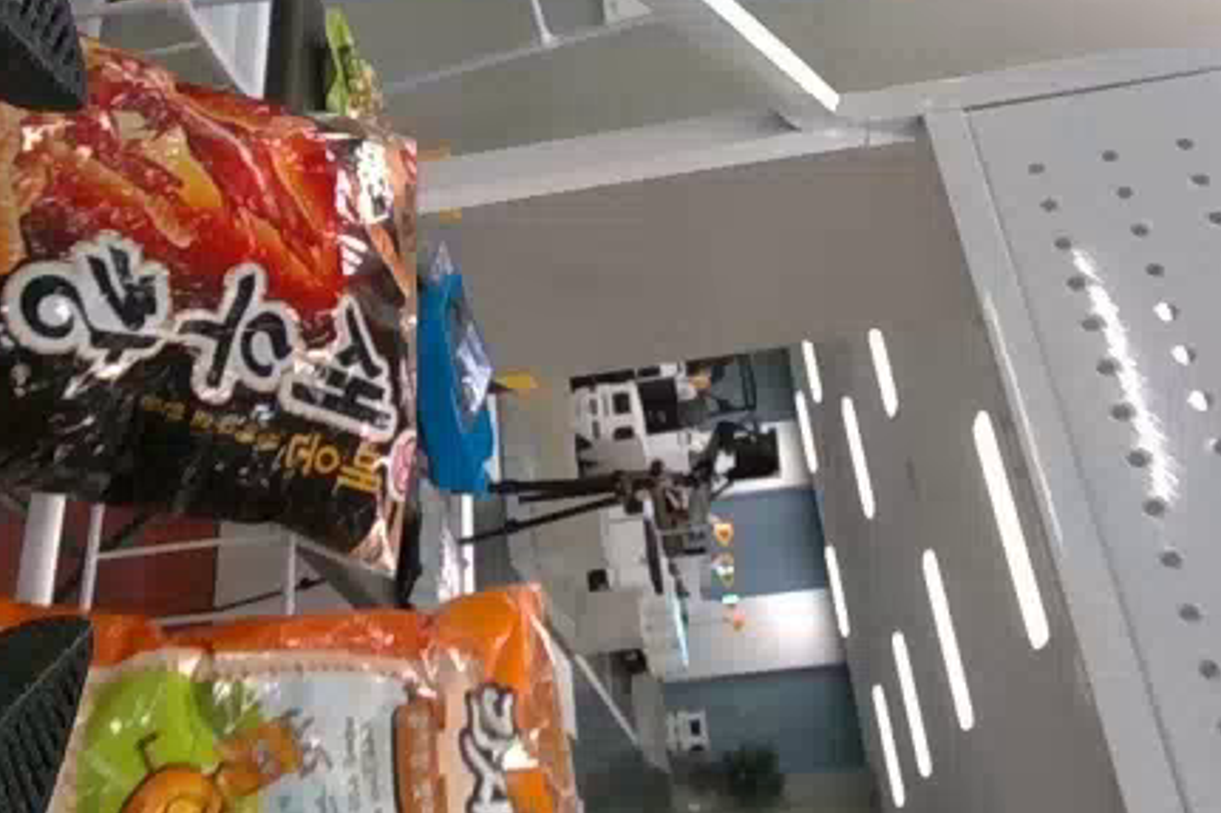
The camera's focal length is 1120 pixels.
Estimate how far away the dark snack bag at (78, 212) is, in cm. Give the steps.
Physical size ≈ 14.2 cm
Edge pixels: (44, 488), (100, 47)
Apparent size = sqrt((100 - 44)^2 + (488 - 47)^2) = 445 px
Distance from the camera = focal length * physical size / apparent size = 1120 * 14.2 / 445 = 35.7 cm
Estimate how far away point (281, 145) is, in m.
0.379
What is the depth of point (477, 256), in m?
2.189
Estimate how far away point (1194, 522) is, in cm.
32.9
